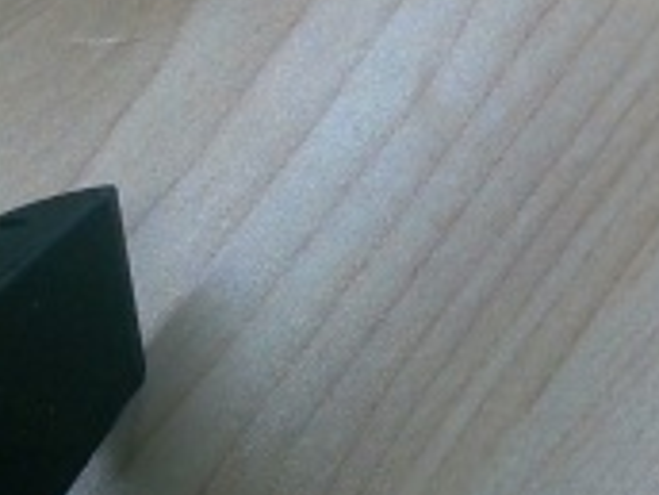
Based on this photo, what's the distance between the point at <595, 182> and the point at <484, 36>? In inches, please. Tell me briefly.
=> Approximately 1.2 inches.
If I'm looking through this camera, how far away is the point at <224, 493>? In inches, please. Tell me briefly.
=> Roughly 4.2 inches from the viewpoint.
What depth does the camera see the point at <281, 377> at? In inches, please. Tell me briefly.
=> Its depth is about 4.3 inches.
How far from the camera would you say the point at <595, 182> is? In inches, please. Tell me briefly.
=> It's 4.5 inches away.
Measure the straight-line distance from the point at <477, 320> to the point at <346, 36>. In inches, please. Tell me briefly.
=> Around 1.9 inches.
Tell me if the point at <346, 178> is nearer to the camera than 2 inches. Return a boolean.
=> false
What distance separates the point at <346, 36> from the camera? In inches, please. Tell me briefly.
=> I'd estimate 5.1 inches.
Has the point at <484, 36> got more than 2.1 inches of space between it and the camera? Return a boolean.
=> true
